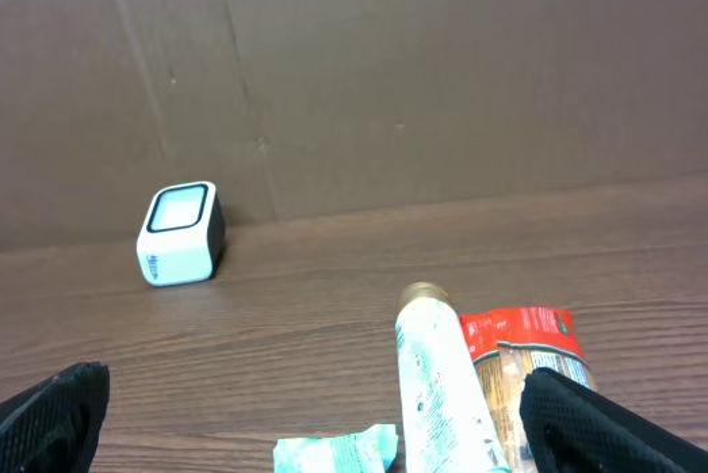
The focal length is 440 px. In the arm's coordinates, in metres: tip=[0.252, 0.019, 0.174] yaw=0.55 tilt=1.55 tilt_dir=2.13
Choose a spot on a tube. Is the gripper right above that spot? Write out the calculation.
Tube: at (440, 378)
Spot straight below the gripper: below the image
Gap right in the image ≈ 0.054 m
Gap up in the image ≈ 0.134 m
Image right, in the arm's axes = (cos(yaw), sin(yaw)) = (cos(0.55), sin(0.55)) = (0.853, 0.523)
Image up, in the arm's axes = (-sin(yaw), cos(yaw)) = (-0.523, 0.853)
Move = gap right * image right + gap up * image up = 0.054 * (0.853, 0.523) + 0.134 * (-0.523, 0.853) = (-0.024, 0.143) m
Target = tip + move = (0.252, 0.019) + (-0.024, 0.143) = (0.228, 0.162) m
Distance to move = sqrt((-0.024)^2 + 0.143^2) = 0.145 m
Lined up (within 0.02 m)? 0.145 >= 0.02, so no
